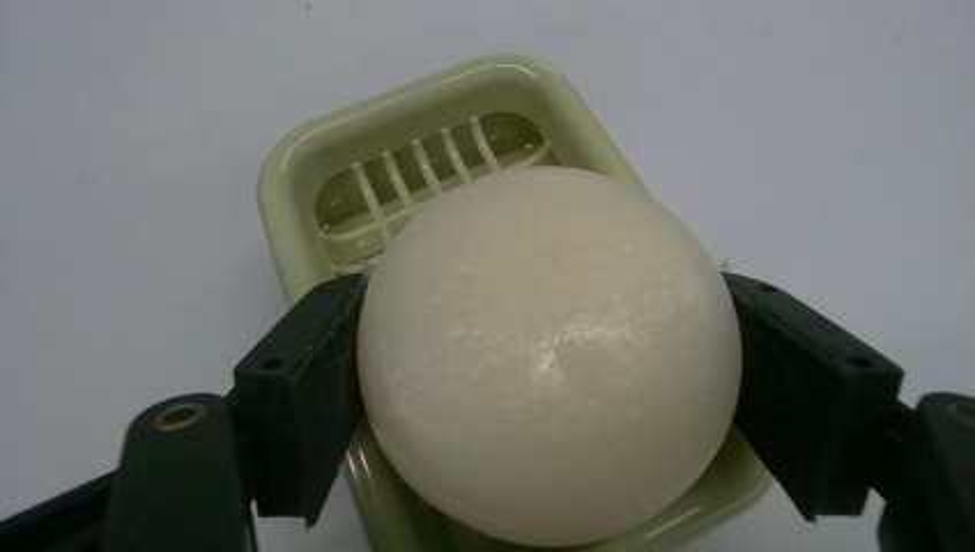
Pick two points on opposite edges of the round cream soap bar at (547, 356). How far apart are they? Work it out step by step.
Real size: about 6.0 cm
Edge pixels: (359, 356), (739, 356)
Apparent size = 739 - 359 = 380 px
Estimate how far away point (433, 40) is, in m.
0.179
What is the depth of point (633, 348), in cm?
7.1
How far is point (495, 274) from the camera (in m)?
0.075
